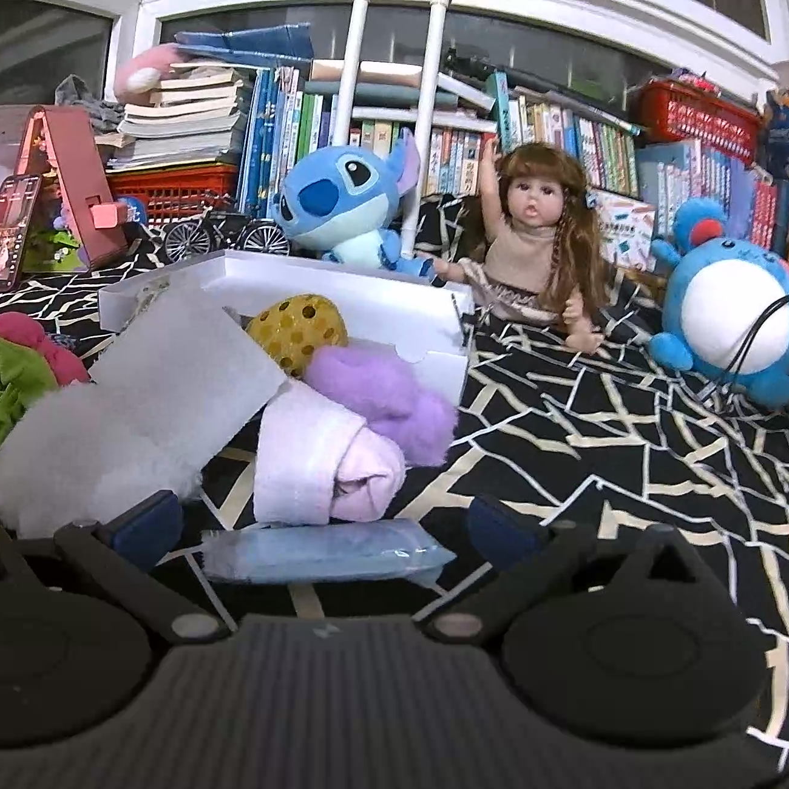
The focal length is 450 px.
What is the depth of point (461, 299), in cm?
45.6
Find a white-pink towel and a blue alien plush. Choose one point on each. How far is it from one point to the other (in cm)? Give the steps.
White-pink towel: at (321, 464), depth: about 16.5 cm
Blue alien plush: at (338, 201), depth: about 47.1 cm
Offset in the image plane: about 23.4 cm
Depth offset = 47.1 - 16.5 = 30.6 cm
Total distance = sqrt(offset in the image plane^2 + depth offset^2) = sqrt(23.4^2 + 30.6^2) = 38.5 cm
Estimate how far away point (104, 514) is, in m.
0.150
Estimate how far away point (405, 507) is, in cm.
20.2
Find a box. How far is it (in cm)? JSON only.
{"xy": [409, 316], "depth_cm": 44.7}
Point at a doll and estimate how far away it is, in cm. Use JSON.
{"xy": [544, 269], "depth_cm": 47.2}
